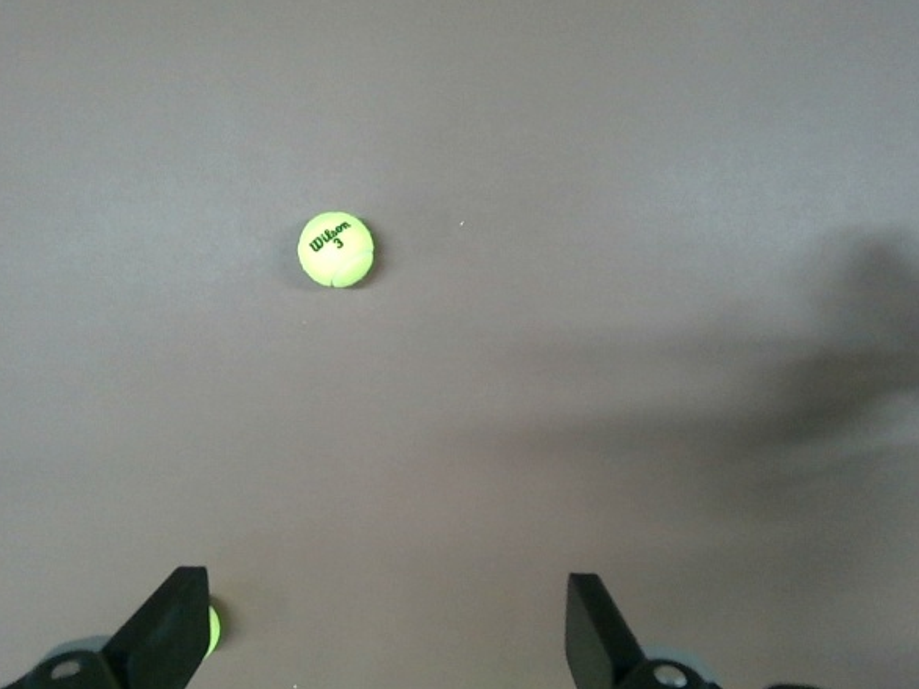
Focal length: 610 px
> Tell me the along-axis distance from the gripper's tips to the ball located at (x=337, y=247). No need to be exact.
In the pointing direction, the distance still to close between the jaws and the ball located at (x=337, y=247) is 39 centimetres.
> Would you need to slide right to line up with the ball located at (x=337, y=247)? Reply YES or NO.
NO.
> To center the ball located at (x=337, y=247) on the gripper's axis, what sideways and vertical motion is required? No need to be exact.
To line the gripper up with the ball located at (x=337, y=247) in its own frame, it should move 7 centimetres left and 14 centimetres up.
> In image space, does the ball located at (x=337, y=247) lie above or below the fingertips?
The ball located at (x=337, y=247) appears above the fingertips in the photo.
